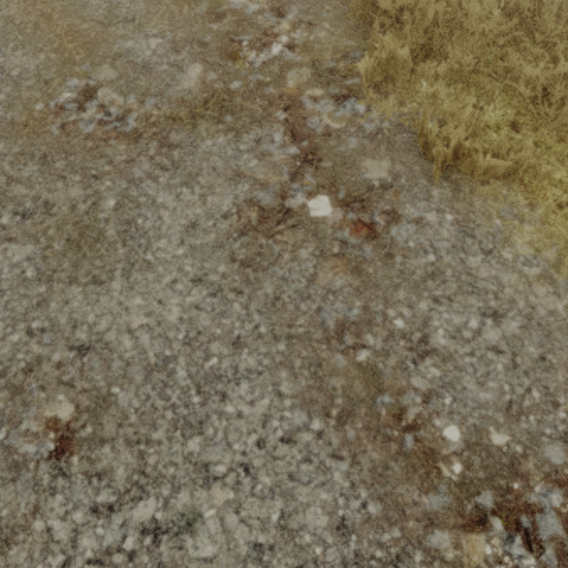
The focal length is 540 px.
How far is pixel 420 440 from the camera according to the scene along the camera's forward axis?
272 centimetres

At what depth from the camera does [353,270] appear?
309 cm

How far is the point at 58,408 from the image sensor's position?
2.81 m

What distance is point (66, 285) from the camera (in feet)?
10.1

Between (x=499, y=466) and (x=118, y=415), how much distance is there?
1.86 m

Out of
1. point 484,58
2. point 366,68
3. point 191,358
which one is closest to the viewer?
point 191,358

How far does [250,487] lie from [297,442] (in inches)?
11.9

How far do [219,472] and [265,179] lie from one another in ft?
5.61

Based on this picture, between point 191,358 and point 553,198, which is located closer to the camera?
point 191,358

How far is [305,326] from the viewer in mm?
2963

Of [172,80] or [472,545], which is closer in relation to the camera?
[472,545]

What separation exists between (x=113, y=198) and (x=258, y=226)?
37.2 inches

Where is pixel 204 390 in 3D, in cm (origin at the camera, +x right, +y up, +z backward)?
(-41, -53, -284)

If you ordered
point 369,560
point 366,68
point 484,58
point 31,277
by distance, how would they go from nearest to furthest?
point 369,560 < point 31,277 < point 366,68 < point 484,58

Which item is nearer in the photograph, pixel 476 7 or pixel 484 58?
pixel 476 7

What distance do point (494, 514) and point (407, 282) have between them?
1.18m

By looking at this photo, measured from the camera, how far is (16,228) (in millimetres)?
3255

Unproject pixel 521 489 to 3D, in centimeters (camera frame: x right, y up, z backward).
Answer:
(109, -93, -262)

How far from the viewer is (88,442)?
2745 mm

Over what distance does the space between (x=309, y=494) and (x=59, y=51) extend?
3.50 m

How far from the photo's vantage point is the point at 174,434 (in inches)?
108

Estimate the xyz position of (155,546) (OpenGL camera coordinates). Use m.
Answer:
(-0.58, -1.16, -2.56)

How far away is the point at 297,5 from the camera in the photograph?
4022 mm
